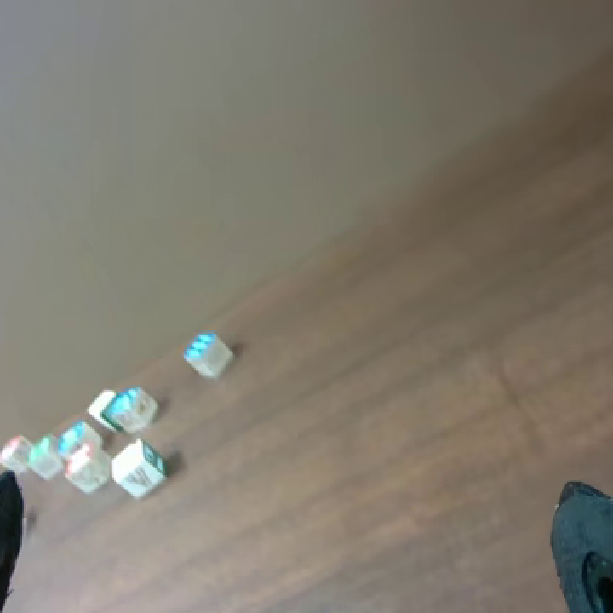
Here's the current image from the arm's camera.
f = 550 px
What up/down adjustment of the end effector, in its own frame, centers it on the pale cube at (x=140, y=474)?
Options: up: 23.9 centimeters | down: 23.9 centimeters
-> down: 23.9 centimeters
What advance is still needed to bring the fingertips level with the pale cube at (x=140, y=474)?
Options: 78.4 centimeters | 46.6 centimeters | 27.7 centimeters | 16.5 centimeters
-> 27.7 centimeters
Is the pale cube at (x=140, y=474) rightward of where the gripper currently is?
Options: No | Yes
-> No
